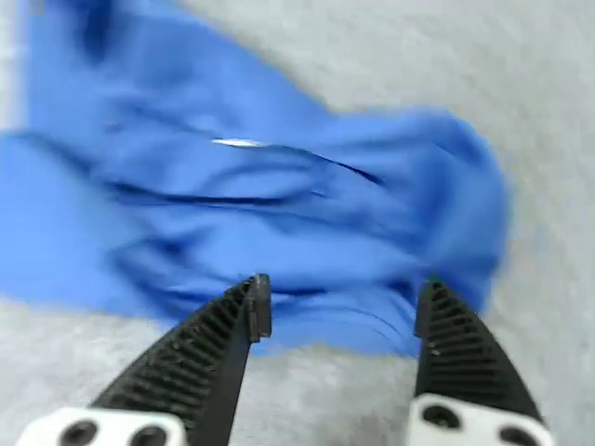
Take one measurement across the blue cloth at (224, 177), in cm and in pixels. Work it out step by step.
Actual size ~ 30.5 cm
Edges: (17, 134), (504, 236)
Size in pixels = sqrt((504 - 17)**2 + (236 - 134)**2) = 498 px
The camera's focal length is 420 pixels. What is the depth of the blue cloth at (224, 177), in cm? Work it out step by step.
Distance from the camera = focal length * actual size / size in pixels = 420 * 30.5 / 498 = 25.7 cm
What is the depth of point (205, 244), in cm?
26.2
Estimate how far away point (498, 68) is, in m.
0.263
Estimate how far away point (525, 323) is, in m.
0.283
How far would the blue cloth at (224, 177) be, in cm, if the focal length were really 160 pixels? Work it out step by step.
Distance from the camera = focal length * actual size / size in pixels = 160 * 30.5 / 498 = 9.8 cm
